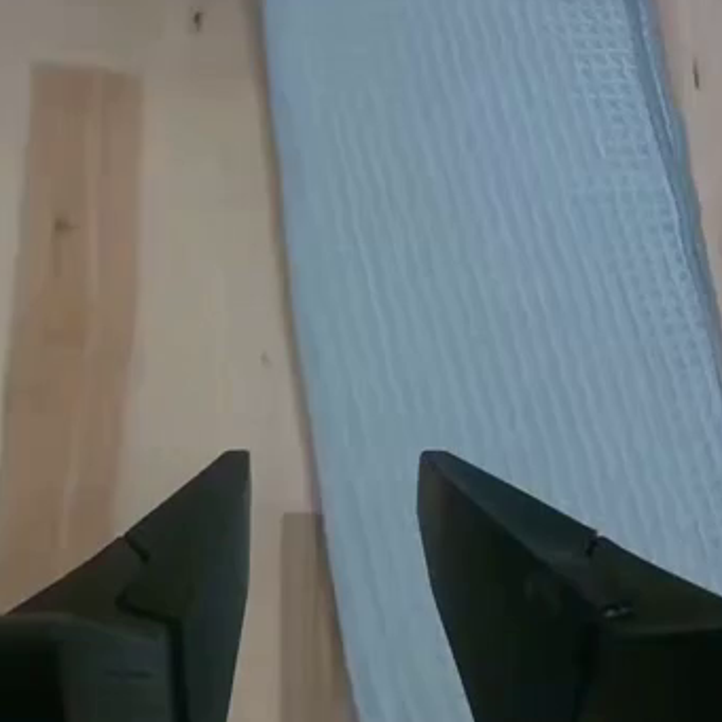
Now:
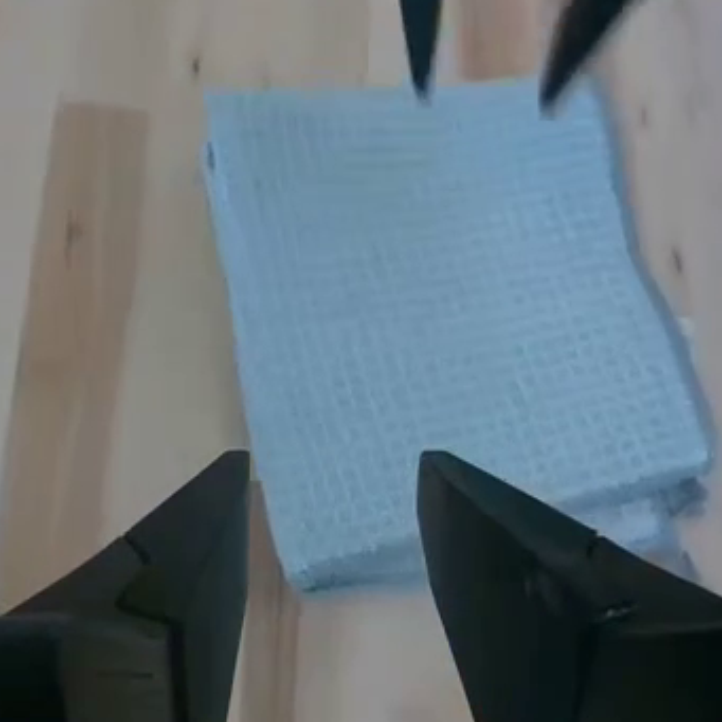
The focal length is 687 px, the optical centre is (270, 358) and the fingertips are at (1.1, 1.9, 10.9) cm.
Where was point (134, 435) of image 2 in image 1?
[149, 444]
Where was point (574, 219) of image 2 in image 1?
[627, 179]
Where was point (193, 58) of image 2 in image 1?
[195, 11]
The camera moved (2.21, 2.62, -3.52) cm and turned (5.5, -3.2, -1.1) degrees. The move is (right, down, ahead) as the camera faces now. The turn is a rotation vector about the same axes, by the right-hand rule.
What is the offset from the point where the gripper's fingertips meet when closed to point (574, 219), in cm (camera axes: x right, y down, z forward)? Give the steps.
Same point in image 1: (627, 179)
Lens distortion: small
Corrected for the turn = (627, 179) rotated by (-5.5, 3.2, 1.1) degrees = (672, 251)
Shift in x = 672 − 574 = 98 px
Pixels from centre = 672 − 270 = 402 px
Depth = (focal length × move right − pixels from centre × move ahead) / shift = (687 × 2.21 − 402 × (-3.52)) / 98 = (1518.27 − (-1415.04)) / 98 = 2933.31 / 98 = 29.9 cm
Right of the camera = (x − centre x) × depth / focal length = (574 − 270) × 29.9 / 687 = 13.2 cm
Down from the camera = (y − centre y) × depth / focal length = (219 − 358) × 29.9 / 687 = -6.0 cm
Offset = (right, down, depth) − fingertips = (13.2, -6.0, 29.9) − (1.1, 1.9, 10.9) = (12.1, -7.9, 19.0) cm
Is that point where the fingertips would close? no
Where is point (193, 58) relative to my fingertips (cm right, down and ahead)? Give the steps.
Same point in image 1: (195, 11)
Lens distortion: small
Corrected for the turn = (195, 11) rotated by (-5.5, 3.2, 1.1) degrees = (242, 90)
Shift in x = 242 − 193 = 49 px
Pixels from centre = 242 − 270 = -28 px
Depth = (focal length × move right − pixels from centre × move ahead) / shift = (687 × 2.21 − (-28) × (-3.52)) / 49 = (1518.27 − 98.56) / 49 = 1419.71 / 49 = 29.0 cm
Right of the camera = (x − centre x) × depth / focal length = (193 − 270) × 29.0 / 687 = -3.3 cm
Down from the camera = (y − centre y) × depth / focal length = (58 − 358) × 29.0 / 687 = -12.7 cm
Offset = (right, down, depth) − fingertips = (-3.3, -12.7, 29.0) − (1.1, 1.9, 10.9) = (-4.4, -14.6, 18.1) cm
Is that point where the fingertips would close? no
